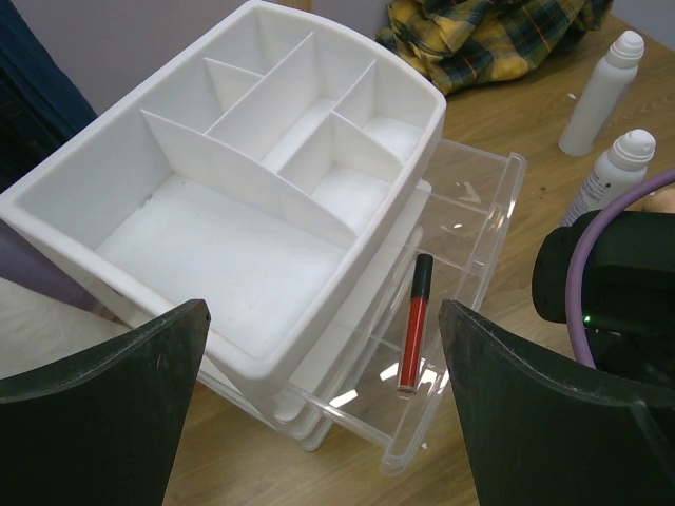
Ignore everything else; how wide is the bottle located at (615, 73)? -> around 4.3 cm
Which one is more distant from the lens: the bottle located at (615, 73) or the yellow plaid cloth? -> the yellow plaid cloth
